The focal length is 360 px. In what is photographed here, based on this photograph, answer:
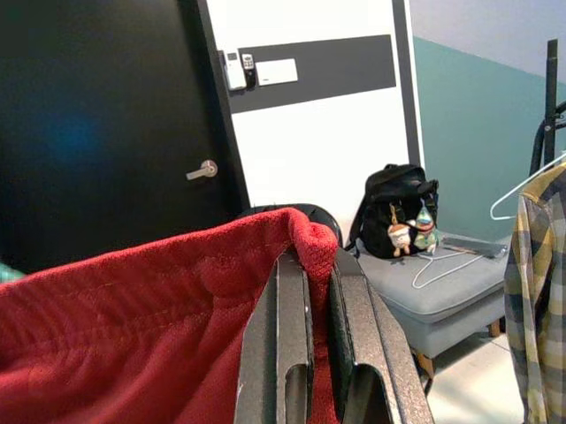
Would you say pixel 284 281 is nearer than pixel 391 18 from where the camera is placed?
Yes

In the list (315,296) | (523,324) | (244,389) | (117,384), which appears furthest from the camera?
(523,324)

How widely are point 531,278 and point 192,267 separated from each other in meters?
0.733

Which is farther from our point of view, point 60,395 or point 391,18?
point 391,18

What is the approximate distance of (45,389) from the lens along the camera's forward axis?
0.131 meters

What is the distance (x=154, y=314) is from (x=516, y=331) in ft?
2.690

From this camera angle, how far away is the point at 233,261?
0.108 m

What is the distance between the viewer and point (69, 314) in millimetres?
126

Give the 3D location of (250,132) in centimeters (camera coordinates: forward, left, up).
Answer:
(132.5, 12.2, 27.4)

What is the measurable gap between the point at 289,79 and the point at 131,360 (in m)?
1.343

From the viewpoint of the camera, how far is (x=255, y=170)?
1.349m

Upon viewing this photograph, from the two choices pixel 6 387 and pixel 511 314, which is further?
pixel 511 314

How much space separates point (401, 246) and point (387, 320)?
1272mm

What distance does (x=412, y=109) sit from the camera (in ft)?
5.188

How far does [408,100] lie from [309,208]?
0.858m

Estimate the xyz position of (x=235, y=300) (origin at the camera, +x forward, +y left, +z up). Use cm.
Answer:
(11.0, 1.5, -2.9)

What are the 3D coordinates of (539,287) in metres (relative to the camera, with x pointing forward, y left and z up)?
(0.680, -0.492, -0.157)

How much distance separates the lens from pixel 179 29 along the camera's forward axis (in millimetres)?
1250

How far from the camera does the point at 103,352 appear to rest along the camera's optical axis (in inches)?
4.96

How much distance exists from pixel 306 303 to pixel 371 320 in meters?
0.014

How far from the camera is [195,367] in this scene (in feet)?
0.379

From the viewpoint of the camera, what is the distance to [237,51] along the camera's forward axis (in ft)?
4.122

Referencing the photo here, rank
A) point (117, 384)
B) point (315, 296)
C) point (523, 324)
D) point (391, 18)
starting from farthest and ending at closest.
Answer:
point (391, 18) → point (523, 324) → point (117, 384) → point (315, 296)
